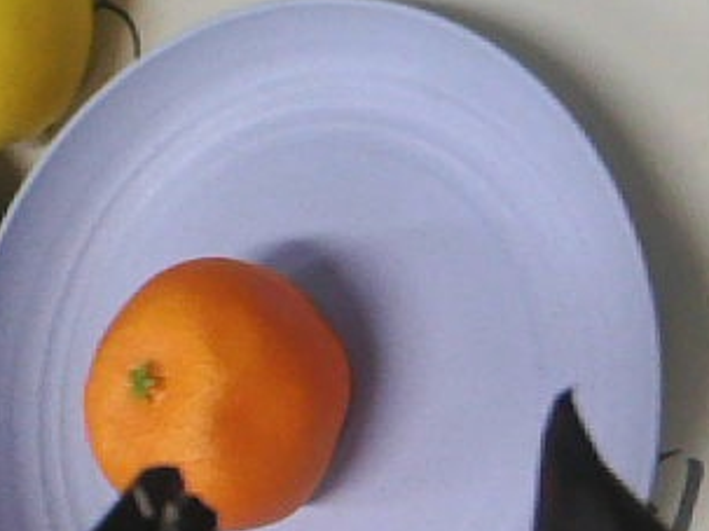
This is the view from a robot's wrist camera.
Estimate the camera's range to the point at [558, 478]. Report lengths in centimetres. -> 10.7 cm
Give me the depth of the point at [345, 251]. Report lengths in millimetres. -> 347 mm
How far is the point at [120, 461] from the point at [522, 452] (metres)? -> 0.106 m
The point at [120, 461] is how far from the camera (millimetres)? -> 299 mm
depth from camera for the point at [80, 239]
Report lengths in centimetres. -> 38.8 cm
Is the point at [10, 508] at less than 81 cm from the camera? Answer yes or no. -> Yes
